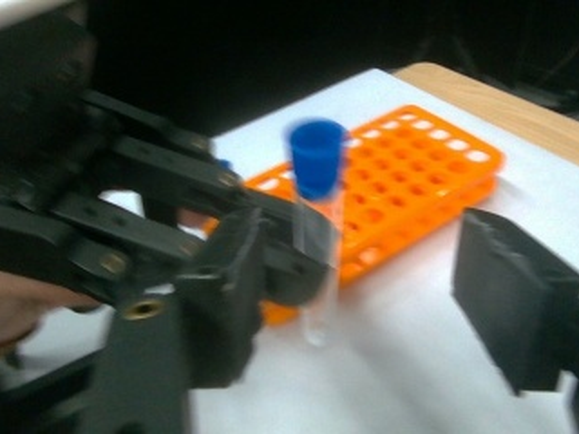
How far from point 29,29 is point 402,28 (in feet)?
5.117

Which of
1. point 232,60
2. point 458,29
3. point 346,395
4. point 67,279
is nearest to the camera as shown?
point 67,279

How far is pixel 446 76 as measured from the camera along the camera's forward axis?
1.817 ft

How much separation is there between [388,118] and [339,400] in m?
0.264

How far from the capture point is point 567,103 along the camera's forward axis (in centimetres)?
138.3

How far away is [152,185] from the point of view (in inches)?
6.45

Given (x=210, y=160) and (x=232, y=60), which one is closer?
(x=210, y=160)

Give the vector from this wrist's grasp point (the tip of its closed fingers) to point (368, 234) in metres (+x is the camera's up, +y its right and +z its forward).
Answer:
(-0.006, 0.040, 0.173)

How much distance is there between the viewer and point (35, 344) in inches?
13.13

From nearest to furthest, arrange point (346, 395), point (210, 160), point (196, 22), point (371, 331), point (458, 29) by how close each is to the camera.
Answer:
point (210, 160) < point (346, 395) < point (371, 331) < point (196, 22) < point (458, 29)

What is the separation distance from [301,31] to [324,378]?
3.624 ft

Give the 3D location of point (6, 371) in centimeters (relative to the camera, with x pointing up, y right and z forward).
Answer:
(-11.7, -21.3, 31.4)

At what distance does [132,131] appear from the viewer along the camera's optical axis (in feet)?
0.566

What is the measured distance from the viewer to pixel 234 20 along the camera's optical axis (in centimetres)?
99.0

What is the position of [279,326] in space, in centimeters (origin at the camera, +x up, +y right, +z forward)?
(-8.3, -0.7, 29.9)

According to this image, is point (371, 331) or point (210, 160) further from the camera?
point (371, 331)

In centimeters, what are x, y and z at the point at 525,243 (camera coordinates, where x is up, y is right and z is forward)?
(-0.5, 4.9, 7.8)

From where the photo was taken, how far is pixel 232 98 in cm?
105.1

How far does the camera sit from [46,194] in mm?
133

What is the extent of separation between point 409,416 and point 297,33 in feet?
3.683

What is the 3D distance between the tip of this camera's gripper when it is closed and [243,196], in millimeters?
65

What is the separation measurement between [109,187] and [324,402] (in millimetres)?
185

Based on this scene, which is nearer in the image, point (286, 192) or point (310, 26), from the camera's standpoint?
point (286, 192)

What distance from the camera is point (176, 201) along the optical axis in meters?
0.168

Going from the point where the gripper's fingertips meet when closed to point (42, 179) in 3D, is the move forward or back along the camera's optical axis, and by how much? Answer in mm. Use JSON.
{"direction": "forward", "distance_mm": 25}

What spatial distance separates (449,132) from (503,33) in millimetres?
1252

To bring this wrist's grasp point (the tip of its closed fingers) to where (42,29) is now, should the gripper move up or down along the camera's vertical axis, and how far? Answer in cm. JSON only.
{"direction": "up", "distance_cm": 6.6}
